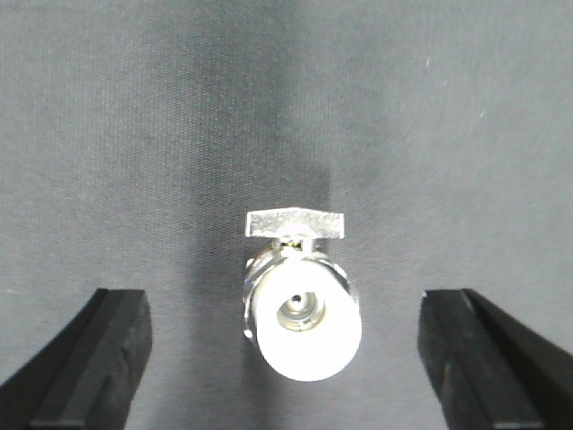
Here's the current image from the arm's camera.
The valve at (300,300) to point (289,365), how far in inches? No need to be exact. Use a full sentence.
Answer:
distance from the valve at (300,300) to point (289,365) is roughly 1 inch
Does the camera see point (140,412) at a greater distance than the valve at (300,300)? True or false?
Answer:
True
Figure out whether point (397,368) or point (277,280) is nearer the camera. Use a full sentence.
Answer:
Of point (277,280) and point (397,368), the camera is closer to point (277,280).
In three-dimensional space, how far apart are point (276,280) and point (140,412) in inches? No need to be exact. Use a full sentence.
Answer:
The Euclidean distance from point (276,280) to point (140,412) measures 6 inches.
